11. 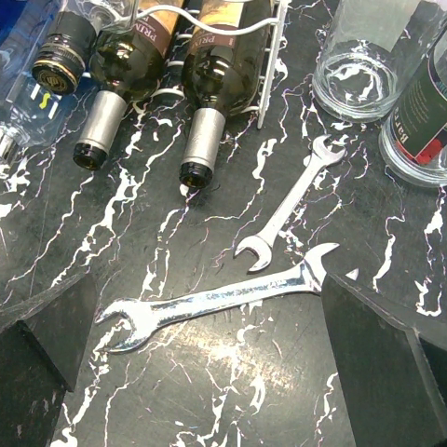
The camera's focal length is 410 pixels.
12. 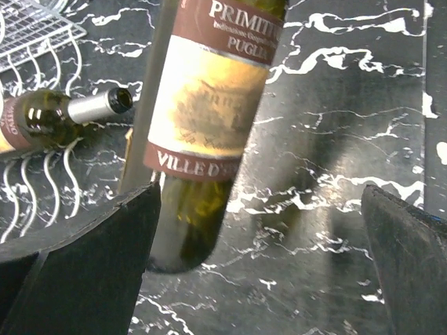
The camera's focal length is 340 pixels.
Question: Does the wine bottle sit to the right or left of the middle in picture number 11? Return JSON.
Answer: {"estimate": "left"}

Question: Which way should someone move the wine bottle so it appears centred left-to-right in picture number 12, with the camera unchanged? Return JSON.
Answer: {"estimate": "right"}

